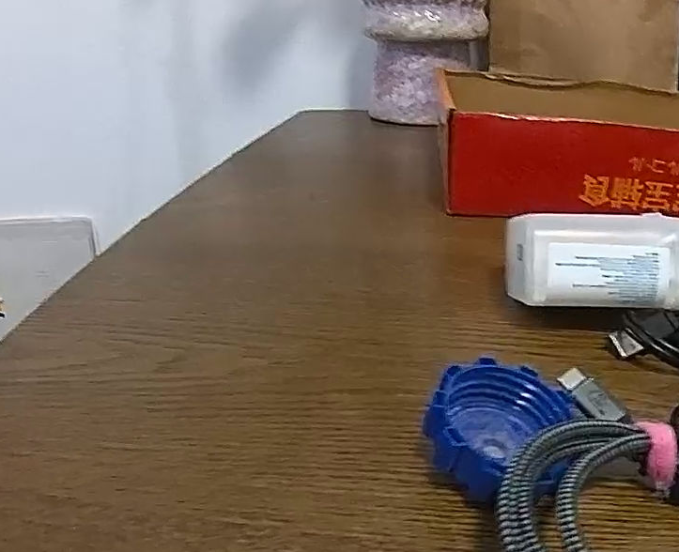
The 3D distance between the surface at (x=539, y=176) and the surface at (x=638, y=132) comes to 71 mm.
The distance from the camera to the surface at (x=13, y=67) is 945 mm.
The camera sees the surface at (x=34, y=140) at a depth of 987 mm.
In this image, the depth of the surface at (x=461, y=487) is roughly 218 mm.
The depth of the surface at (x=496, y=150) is 435 mm.
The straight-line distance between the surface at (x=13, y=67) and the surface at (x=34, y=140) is 120 mm.
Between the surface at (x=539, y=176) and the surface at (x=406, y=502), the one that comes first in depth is the surface at (x=406, y=502).
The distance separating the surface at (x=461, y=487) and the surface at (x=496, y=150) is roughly 270 mm.
